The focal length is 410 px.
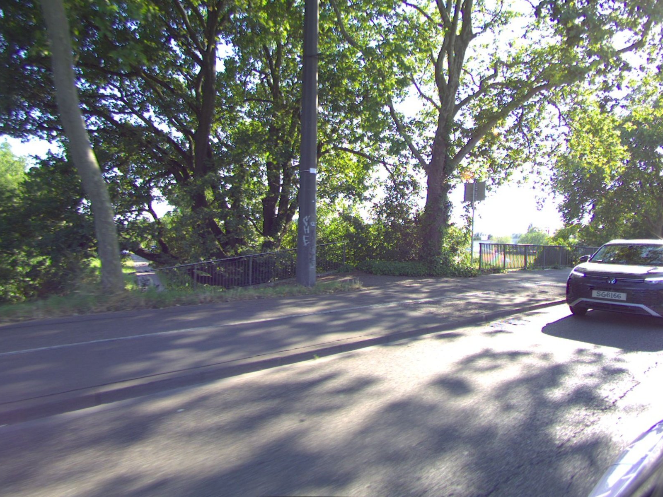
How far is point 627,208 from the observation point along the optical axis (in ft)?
121

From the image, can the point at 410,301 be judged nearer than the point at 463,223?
Yes

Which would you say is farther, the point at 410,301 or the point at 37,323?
the point at 410,301

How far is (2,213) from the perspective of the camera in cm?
1386

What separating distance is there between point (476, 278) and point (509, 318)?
5753mm

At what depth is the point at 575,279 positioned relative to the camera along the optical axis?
29.3 ft

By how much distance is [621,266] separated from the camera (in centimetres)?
852

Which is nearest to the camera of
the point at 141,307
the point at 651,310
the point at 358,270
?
the point at 141,307

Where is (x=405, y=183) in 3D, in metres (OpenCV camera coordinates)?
(3.63, -3.06, 20.36)

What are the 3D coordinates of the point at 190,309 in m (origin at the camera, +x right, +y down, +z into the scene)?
(-2.42, 1.01, 6.96)

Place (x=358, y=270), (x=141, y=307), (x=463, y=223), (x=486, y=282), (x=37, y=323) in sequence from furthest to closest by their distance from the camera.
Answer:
1. (x=463, y=223)
2. (x=358, y=270)
3. (x=486, y=282)
4. (x=141, y=307)
5. (x=37, y=323)

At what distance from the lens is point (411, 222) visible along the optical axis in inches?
751

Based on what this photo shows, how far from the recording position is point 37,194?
13913mm

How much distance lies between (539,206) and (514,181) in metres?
3.01

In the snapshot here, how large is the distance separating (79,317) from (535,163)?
2176cm

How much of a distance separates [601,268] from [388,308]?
14.1 ft

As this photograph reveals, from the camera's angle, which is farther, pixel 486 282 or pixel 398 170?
pixel 398 170

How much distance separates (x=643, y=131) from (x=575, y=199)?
703 cm

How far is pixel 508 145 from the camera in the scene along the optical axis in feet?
60.6

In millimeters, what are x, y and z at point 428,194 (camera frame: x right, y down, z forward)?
(3545, -1894, 15261)

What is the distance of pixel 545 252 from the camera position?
21.1 metres

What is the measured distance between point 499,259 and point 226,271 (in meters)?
11.4

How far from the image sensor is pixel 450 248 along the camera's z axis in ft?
60.2
